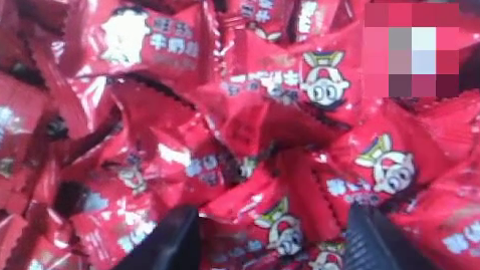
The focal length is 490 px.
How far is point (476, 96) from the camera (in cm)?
13.5
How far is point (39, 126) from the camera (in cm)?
13.6
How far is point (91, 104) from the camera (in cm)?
13.7
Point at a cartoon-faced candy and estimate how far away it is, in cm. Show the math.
Location: (393, 166)
Edges: (368, 148), (408, 186)
Span in pixels = sqrt((408 - 368)**2 + (186 - 148)**2) = 55 px
Actual span ~ 1.4 cm
Depth = focal length * actual span / span in pixels = 490 * 1.4 / 55 = 12.5 cm
